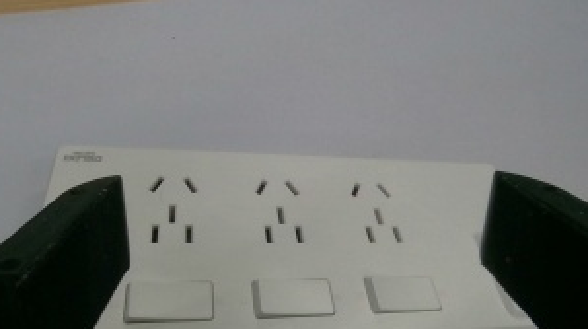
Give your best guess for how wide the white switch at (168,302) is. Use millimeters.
12 mm.
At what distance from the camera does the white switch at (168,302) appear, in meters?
0.141 m.
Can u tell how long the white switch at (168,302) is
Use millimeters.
29 mm.
